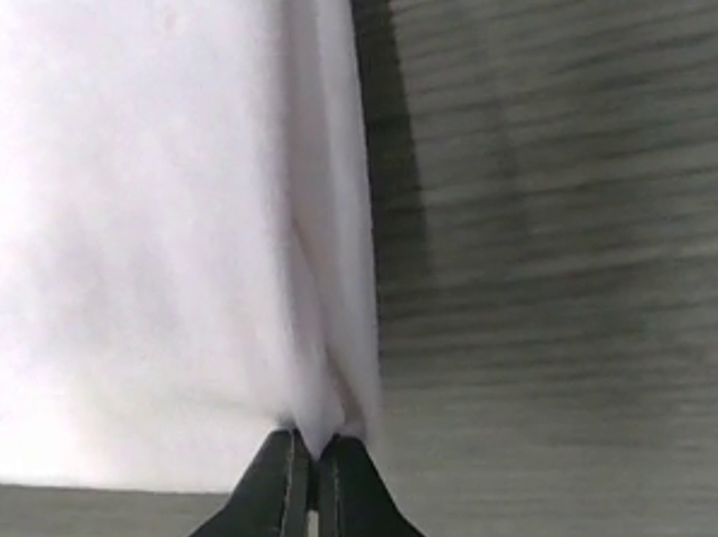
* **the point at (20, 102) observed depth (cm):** 16.7
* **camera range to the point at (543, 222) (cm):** 15.5
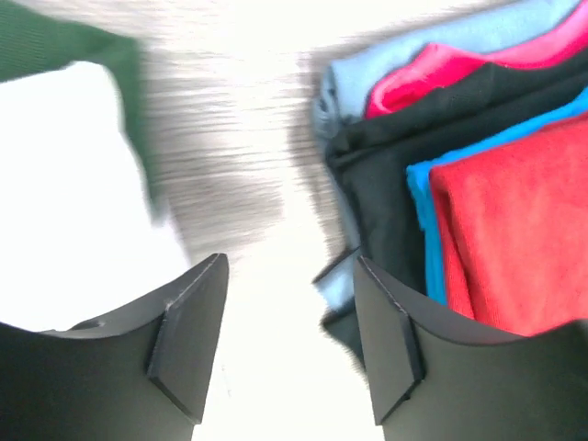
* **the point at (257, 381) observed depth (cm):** 20.9
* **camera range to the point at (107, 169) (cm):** 15.3
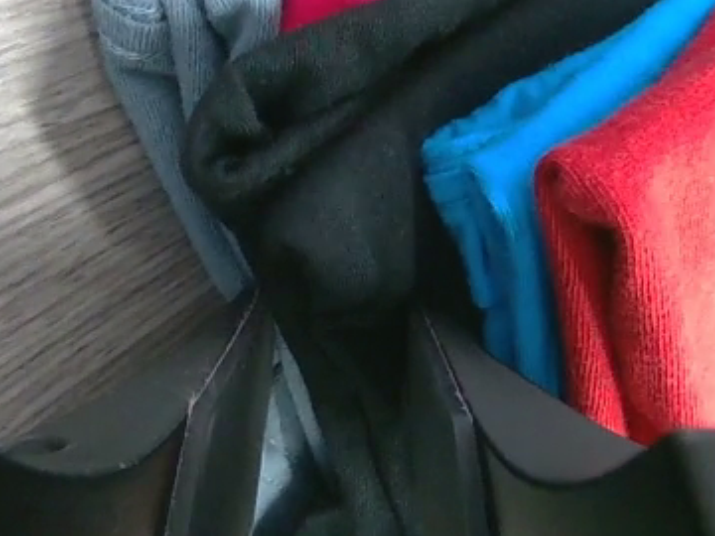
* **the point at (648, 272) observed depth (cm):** 9.7
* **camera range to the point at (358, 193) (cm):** 10.9
